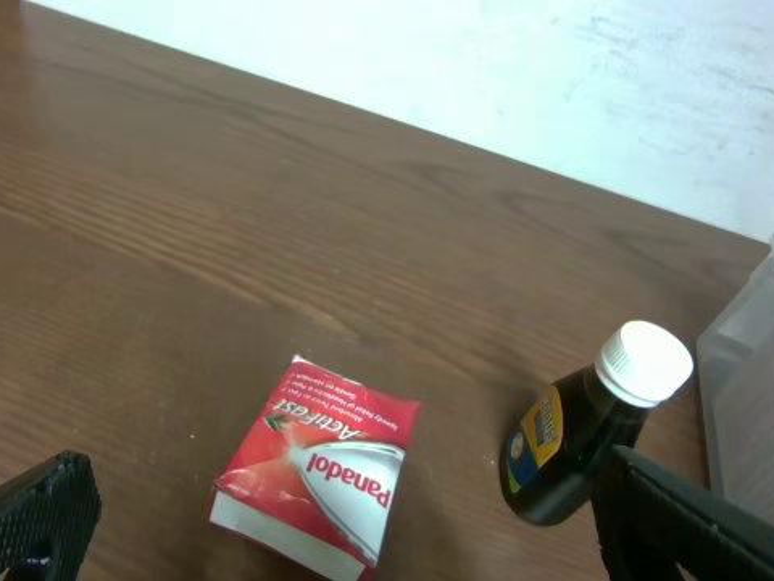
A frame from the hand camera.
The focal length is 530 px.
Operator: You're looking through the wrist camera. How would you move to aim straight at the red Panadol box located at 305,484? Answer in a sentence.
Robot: Pointing the fingers straight at the red Panadol box located at 305,484 calls for a shift of 1.1 centimetres to the left and 9.6 centimetres down.
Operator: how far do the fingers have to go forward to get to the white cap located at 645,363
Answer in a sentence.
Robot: Measured along the approach axis, the fingertips are short of the white cap located at 645,363 by 9.9 centimetres.
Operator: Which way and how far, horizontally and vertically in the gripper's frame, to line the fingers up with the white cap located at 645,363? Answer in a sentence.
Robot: To center the white cap located at 645,363 on the tool axis, the gripper moves 12.2 centimetres to the right and 4.2 centimetres down.
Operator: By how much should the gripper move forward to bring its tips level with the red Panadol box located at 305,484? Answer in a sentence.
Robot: The fingertips would draw even with the red Panadol box located at 305,484 after a forward move of 8.9 centimetres.
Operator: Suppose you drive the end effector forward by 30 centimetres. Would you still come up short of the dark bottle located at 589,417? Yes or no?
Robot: no
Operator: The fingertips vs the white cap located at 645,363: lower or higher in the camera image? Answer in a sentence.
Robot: The fingertips are lower in the camera image.
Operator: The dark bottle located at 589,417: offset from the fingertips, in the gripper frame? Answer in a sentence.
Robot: In the gripper frame, the offset from the fingertips to the dark bottle located at 589,417 is 10.9 centimetres to the right, 7.3 centimetres down and 10.5 centimetres forward.
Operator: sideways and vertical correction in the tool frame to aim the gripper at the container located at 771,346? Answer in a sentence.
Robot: Aligning the claw with the container located at 771,346 in the gripper's frame takes 25.4 centimetres to the right and 8.9 centimetres down.
